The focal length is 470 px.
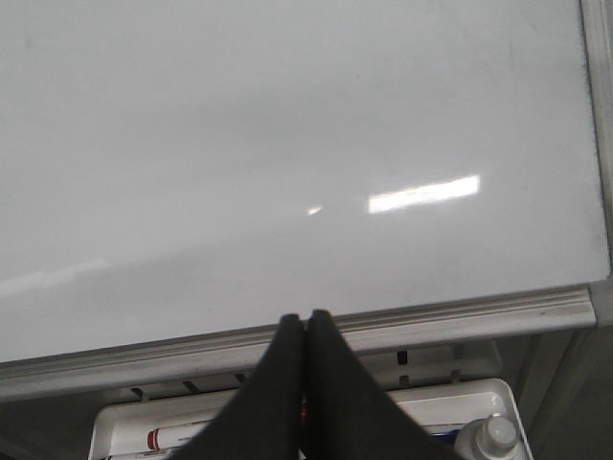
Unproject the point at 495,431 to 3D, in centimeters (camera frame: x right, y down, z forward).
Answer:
(9.4, 10.7, 23.9)

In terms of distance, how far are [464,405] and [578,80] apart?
0.789ft

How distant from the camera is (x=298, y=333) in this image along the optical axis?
0.328ft

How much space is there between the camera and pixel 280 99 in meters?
0.214

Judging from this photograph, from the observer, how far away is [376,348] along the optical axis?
216 millimetres

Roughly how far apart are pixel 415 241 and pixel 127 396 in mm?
280

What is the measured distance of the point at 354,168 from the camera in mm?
213

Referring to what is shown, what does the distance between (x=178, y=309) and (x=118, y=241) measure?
0.143ft

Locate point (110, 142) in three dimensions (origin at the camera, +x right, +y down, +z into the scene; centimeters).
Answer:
(-9.4, -3.7, 22.3)

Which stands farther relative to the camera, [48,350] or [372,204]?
[48,350]

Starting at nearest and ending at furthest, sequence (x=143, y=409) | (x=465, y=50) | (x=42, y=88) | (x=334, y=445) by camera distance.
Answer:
(x=334, y=445)
(x=465, y=50)
(x=42, y=88)
(x=143, y=409)

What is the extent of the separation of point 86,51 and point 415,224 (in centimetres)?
17.2

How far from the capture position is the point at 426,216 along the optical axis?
0.211 metres

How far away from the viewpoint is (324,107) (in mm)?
212

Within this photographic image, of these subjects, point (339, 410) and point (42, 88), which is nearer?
point (339, 410)

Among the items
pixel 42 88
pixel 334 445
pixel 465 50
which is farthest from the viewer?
pixel 42 88

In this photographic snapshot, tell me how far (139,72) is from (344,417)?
0.647 feet

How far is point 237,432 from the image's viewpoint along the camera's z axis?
66 mm

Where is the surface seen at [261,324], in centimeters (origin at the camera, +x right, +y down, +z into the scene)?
(-2.3, 4.9, 22.2)

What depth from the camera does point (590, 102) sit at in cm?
20.2

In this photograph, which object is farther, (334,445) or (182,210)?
(182,210)

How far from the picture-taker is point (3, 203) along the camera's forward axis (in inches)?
9.10

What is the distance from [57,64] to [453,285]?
21.0cm
